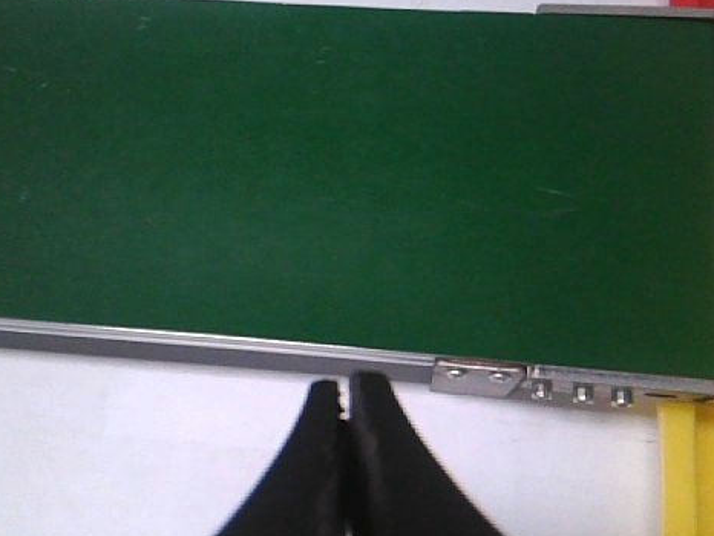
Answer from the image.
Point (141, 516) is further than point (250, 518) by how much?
258 millimetres.
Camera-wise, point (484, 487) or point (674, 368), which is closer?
Point (674, 368).
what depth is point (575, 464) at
332 millimetres.
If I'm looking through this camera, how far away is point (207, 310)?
289 millimetres.
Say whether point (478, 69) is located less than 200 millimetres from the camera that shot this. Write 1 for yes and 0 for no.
0
